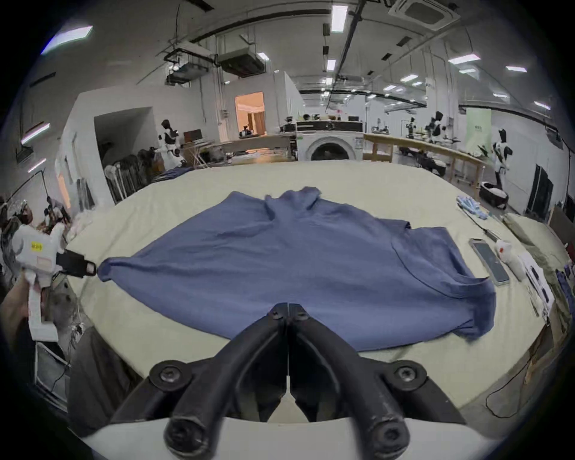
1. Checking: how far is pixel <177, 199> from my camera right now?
57.4 cm
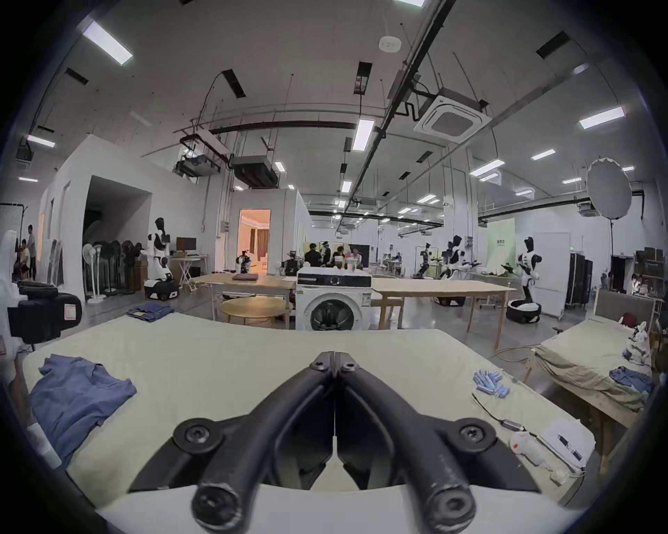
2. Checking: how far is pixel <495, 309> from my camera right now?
328.1 cm
